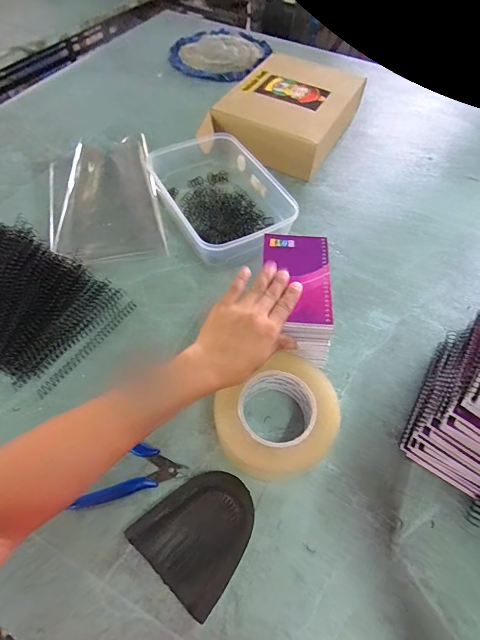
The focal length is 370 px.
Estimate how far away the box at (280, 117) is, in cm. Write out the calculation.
Opposite edges: (225, 94), (337, 143)
Actual size ≈ 24.3 cm
Apparent size = sqrt((337 - 225)^2 + (143 - 94)^2) = 122 px
Depth = focal length * actual size / apparent size = 370 * 24.3 / 122 = 73.7 cm
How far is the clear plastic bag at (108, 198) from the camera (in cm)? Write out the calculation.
Opposite edges: (112, 143), (112, 259)
Actual size ≈ 19.2 cm
Apparent size = 259 - 143 = 116 px
Depth = focal length * actual size / apparent size = 370 * 19.2 / 116 = 61.2 cm
